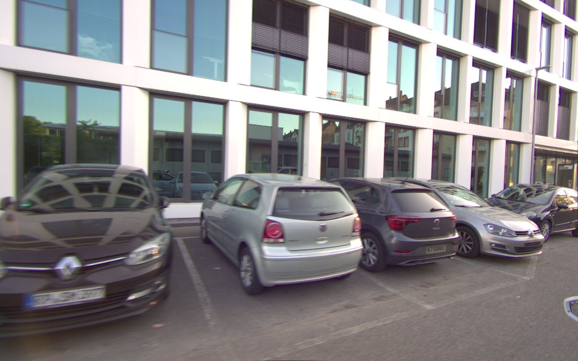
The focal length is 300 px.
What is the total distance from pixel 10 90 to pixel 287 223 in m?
7.49

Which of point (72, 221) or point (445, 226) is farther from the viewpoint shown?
point (445, 226)

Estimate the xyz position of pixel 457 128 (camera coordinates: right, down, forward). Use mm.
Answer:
(7471, -2362, 13311)

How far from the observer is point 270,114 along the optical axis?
9.56 m

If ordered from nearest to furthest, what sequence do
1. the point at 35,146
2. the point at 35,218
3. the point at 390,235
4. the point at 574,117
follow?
the point at 35,218 < the point at 390,235 < the point at 574,117 < the point at 35,146

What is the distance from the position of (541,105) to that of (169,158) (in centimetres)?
2536

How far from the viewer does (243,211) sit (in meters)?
3.93

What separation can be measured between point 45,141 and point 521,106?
30.4 meters

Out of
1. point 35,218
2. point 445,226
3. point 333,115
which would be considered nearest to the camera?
point 35,218

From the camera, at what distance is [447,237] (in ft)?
16.0

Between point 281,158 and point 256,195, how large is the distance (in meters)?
23.7

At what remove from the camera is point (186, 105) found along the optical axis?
8.45 metres

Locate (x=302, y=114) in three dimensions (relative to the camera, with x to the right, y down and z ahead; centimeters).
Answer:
(40, -222, 1008)

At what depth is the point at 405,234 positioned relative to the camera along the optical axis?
178 inches

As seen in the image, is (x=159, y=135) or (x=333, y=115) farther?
(x=159, y=135)

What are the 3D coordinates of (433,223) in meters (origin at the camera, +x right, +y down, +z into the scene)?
(2.32, 0.65, 4.82)

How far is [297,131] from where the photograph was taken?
33.9 ft

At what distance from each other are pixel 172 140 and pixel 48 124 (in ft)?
83.2

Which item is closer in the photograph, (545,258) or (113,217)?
(113,217)

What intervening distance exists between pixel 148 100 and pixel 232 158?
2641mm

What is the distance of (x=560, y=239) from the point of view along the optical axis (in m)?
8.21

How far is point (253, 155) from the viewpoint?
2635 centimetres

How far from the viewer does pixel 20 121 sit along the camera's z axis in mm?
6809
